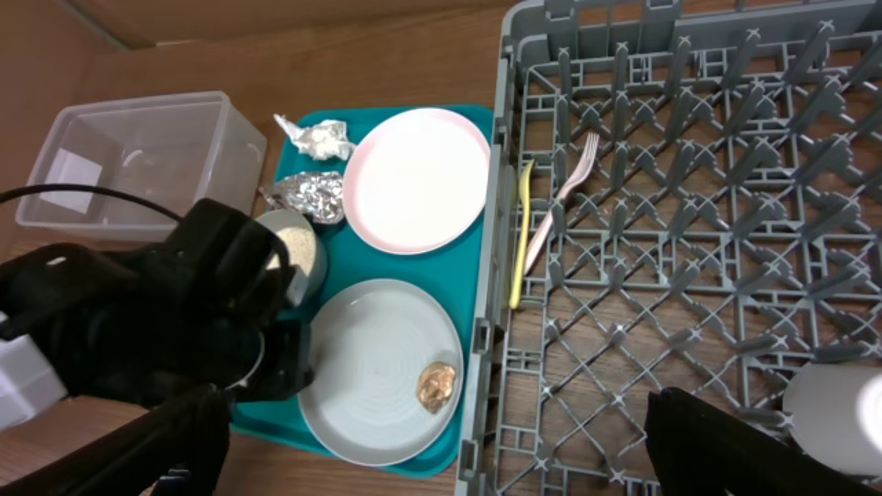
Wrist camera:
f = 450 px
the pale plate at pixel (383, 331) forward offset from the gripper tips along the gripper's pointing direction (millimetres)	336
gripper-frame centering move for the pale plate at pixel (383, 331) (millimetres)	61 left and 218 down
